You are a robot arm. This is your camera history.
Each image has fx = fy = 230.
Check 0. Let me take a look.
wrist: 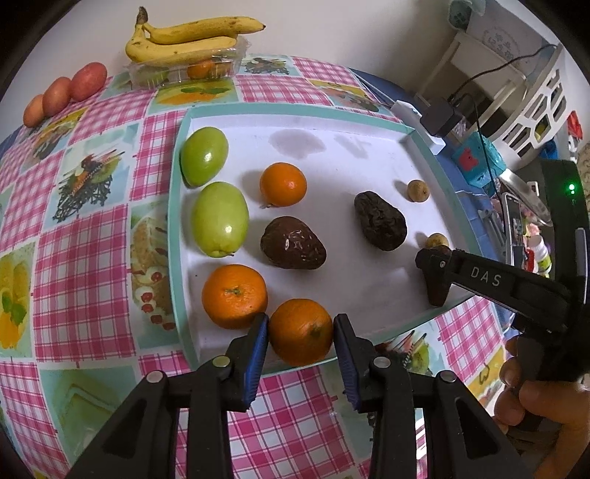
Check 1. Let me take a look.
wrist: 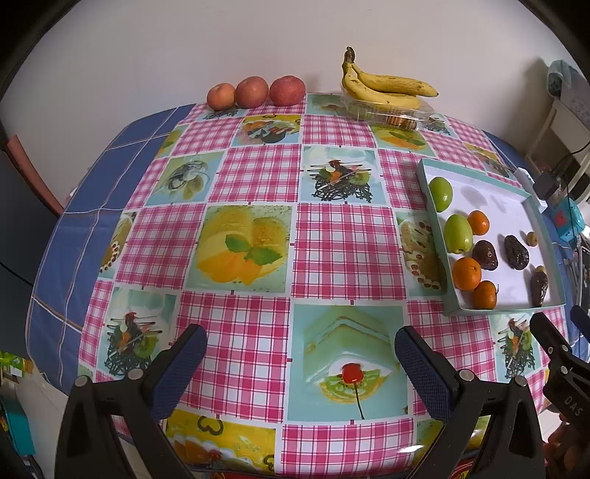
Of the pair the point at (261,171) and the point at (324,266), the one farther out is the point at (261,171).
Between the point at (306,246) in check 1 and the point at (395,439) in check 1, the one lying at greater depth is the point at (306,246) in check 1.
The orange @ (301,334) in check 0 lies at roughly 100 millimetres from the camera.
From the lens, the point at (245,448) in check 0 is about 107 millimetres away.
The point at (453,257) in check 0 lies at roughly 137 millimetres from the camera.
